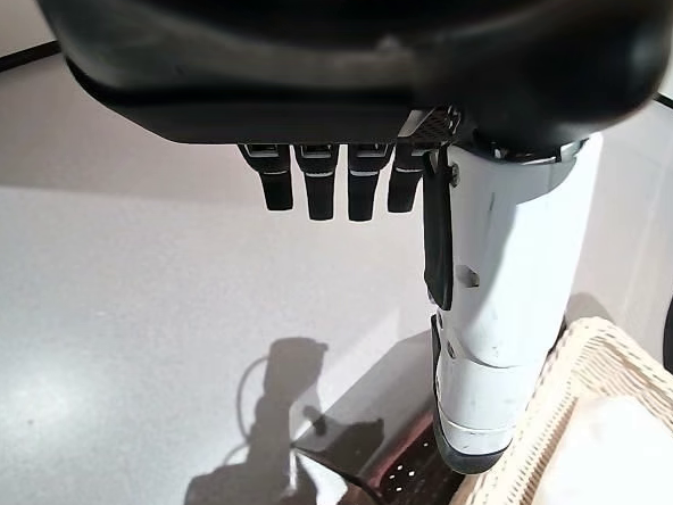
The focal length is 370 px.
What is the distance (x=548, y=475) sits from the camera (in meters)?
0.28

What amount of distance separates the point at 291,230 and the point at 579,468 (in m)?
0.59

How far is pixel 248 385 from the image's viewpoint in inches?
23.83

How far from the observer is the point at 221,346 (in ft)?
2.06

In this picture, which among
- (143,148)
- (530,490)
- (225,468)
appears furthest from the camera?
(143,148)

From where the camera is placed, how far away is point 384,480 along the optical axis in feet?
0.90

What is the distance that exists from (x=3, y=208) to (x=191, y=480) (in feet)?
1.97

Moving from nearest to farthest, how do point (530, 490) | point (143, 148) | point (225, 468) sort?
1. point (530, 490)
2. point (225, 468)
3. point (143, 148)

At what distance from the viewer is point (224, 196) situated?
0.78 meters

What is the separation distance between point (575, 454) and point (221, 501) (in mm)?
467

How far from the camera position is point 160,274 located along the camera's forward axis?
26.55 inches

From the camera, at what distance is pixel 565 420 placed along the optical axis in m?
0.31

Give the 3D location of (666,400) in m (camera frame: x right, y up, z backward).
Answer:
(0.285, -0.128, -0.312)

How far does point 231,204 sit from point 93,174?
0.928ft

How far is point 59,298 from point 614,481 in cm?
76.8

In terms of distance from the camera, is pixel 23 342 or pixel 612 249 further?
pixel 612 249

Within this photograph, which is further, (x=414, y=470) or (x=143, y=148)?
(x=143, y=148)

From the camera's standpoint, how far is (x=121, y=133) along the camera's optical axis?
817mm

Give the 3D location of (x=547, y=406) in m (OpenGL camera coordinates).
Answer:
(0.159, -0.116, -0.277)

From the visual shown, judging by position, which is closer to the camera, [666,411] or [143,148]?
[666,411]

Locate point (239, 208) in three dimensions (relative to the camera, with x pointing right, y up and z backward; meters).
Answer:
(-0.203, 0.091, -0.768)

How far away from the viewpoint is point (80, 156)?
773mm

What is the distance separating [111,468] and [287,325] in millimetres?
314
